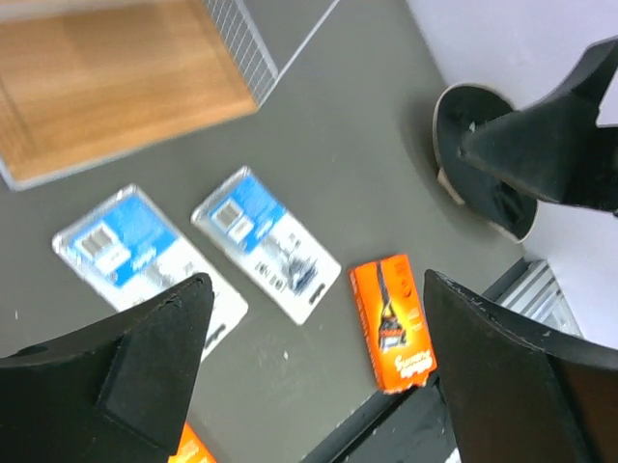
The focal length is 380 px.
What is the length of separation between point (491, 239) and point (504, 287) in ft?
0.319

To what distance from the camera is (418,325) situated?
560mm

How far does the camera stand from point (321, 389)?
19.31 inches

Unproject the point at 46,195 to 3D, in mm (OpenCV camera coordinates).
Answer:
(-275, -38, 384)

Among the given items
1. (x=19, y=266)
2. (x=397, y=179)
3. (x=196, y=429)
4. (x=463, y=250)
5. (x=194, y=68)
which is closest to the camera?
(x=19, y=266)

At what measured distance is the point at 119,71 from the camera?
0.434 meters

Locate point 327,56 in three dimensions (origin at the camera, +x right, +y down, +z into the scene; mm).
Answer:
(23, -288, 616)

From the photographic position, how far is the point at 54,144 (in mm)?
386

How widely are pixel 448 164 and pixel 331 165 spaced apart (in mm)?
207

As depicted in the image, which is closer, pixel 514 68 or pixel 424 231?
pixel 424 231

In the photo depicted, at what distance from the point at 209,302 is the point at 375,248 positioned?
0.456 m

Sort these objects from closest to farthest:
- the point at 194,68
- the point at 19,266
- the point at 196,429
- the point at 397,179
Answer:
the point at 19,266
the point at 196,429
the point at 194,68
the point at 397,179

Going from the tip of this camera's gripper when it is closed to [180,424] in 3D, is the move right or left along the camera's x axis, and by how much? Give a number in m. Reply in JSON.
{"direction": "left", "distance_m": 0.042}

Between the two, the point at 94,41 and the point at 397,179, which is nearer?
the point at 94,41

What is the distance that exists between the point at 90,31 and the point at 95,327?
18.39 inches

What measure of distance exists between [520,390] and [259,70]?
483 mm

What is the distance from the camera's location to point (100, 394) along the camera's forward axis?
7.3 cm

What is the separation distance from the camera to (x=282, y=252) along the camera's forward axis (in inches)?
19.47

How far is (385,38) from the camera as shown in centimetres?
69.7

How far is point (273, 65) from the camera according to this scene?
1.495 feet

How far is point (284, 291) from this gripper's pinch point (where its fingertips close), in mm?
348

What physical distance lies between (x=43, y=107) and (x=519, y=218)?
0.725 metres

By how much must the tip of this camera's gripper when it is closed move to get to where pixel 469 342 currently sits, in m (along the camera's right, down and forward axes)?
(0.041, 0.011, -0.048)

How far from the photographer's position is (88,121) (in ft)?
1.334

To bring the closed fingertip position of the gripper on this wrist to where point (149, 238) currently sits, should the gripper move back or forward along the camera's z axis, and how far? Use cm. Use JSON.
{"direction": "forward", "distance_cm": 25.7}

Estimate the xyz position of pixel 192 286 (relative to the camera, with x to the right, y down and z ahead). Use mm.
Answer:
(-41, 18, 126)

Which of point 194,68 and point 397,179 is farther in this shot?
point 397,179
